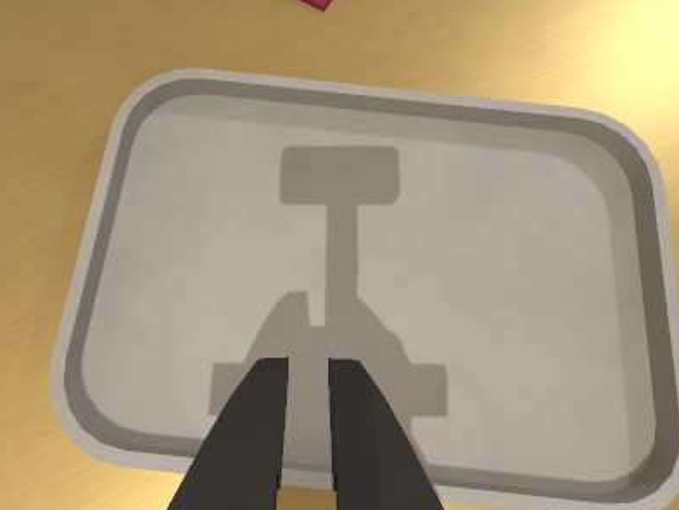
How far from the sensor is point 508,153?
0.246 m

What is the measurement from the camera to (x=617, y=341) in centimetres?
22.7

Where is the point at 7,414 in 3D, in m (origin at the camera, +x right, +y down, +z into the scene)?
(-0.148, 0.070, 0.198)

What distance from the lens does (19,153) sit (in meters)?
0.226

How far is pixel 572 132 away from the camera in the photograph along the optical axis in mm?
251

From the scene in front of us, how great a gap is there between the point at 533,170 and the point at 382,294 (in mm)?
105

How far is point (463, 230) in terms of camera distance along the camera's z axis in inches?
9.20

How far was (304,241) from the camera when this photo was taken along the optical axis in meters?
0.225

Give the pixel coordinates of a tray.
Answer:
[393, 270]

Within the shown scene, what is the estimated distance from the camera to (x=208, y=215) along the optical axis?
0.224 meters

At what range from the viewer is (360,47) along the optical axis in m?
0.258

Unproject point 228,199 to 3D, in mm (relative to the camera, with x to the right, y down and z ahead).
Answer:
(-56, -29, 227)
